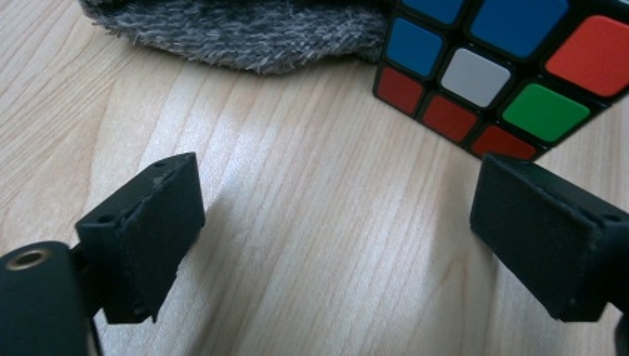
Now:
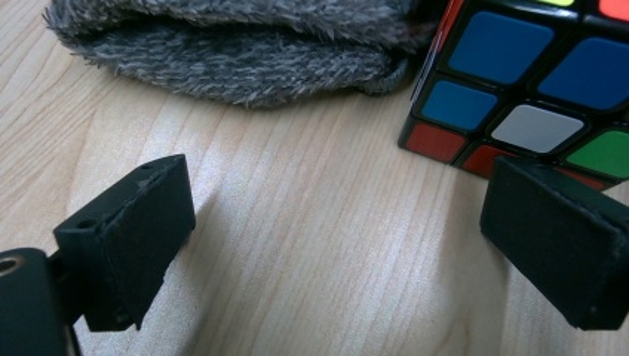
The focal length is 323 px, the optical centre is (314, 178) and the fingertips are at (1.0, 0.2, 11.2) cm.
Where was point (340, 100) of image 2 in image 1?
[345, 66]
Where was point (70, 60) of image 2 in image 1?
[92, 31]
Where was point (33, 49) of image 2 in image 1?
[55, 26]
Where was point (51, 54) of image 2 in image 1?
[72, 30]
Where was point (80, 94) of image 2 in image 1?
[101, 65]
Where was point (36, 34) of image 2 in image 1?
[57, 13]
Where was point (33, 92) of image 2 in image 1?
[56, 65]
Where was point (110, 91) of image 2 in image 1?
[129, 61]
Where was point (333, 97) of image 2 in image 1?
[338, 63]
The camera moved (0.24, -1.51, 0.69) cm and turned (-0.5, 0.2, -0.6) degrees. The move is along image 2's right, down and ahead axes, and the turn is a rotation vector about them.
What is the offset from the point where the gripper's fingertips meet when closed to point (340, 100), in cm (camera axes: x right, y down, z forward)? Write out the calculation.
Same point in image 1: (345, 66)
Lens distortion: small
Without the rotation = (345, 66) rotated by (0.5, -0.2, 0.6) degrees = (345, 63)
Disparity in y = 63 - 100 = -37 px
Pixels from centre = 63 - 178 = -115 px
Depth = (focal length × move down - pixels from centre × move ahead) / disparity = (323 × (-1.51) - (-115) × 0.69) / (-37) = (-487.73 - (-79.35)) / (-37) = -408.38 / (-37) = 11.0 cm
Right of the camera = (x - centre x) × depth / focal length = (340 - 314) × 11.0 / 323 = 0.9 cm
Down from the camera = (y - centre y) × depth / focal length = (100 - 178) × 11.0 / 323 = -2.7 cm
Offset = (right, down, depth) - fingertips = (0.9, -2.7, 11.0) - (1.0, 0.2, 11.2) = (-0.1, -2.9, -0.2) cm
Between the fingers? no
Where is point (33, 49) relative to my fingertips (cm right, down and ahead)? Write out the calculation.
Same point in image 1: (55, 26)
Lens distortion: small
Without the rotation = (55, 26) rotated by (0.5, -0.2, 0.6) degrees = (54, 19)
Disparity in y = 19 - 49 = -30 px
Pixels from centre = 19 - 178 = -159 px
Depth = (focal length × move down - pixels from centre × move ahead) / disparity = (323 × (-1.51) - (-159) × 0.69) / (-30) = (-487.73 - (-109.71)) / (-30) = -378.02 / (-30) = 12.6 cm
Right of the camera ≈ -11.1 cm
Down from the camera ≈ -5.1 cm
Offset = (right, down, depth) - fingertips = (-11.1, -5.1, 12.6) - (1.0, 0.2, 11.2) = (-12.1, -5.3, 1.4) cm
Between the fingers? no
